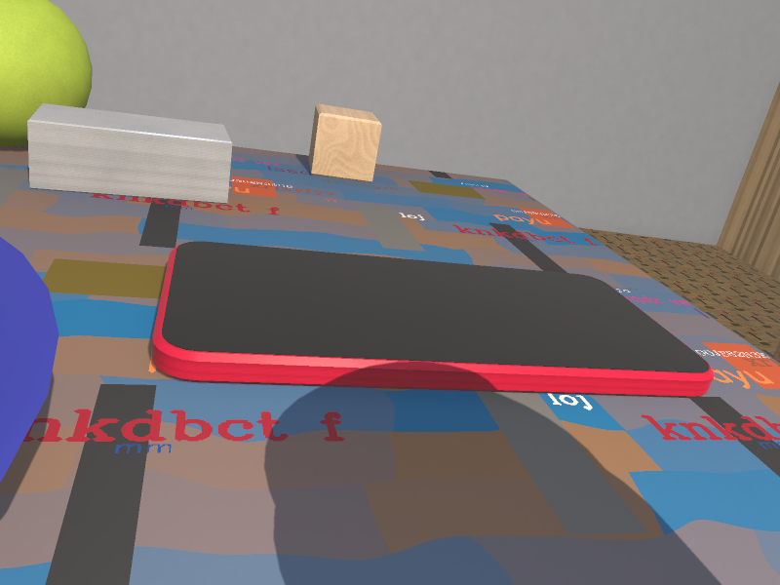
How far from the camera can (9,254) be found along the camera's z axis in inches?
5.69

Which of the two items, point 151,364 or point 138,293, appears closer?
point 151,364

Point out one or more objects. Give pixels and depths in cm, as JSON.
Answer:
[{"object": "phone", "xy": [408, 327], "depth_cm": 18.2}]

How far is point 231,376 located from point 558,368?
0.084 m

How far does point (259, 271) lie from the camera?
0.199 m

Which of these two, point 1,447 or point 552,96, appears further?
point 552,96

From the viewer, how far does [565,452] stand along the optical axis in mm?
153

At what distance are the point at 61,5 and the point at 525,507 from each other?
3.747m

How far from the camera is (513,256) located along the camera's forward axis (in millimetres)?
285

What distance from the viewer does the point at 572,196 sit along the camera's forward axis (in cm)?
402.2

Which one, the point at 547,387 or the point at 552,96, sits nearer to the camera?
the point at 547,387

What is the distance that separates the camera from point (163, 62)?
132.58 inches

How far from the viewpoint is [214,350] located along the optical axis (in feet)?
0.498

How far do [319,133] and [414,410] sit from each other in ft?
0.728

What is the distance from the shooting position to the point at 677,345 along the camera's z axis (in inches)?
8.01

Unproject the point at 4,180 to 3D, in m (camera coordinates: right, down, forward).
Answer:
(-0.152, -0.044, 0.259)

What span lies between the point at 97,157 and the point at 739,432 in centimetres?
24.1

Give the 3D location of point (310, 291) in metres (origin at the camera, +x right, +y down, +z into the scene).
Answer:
(-0.023, 0.000, 0.193)
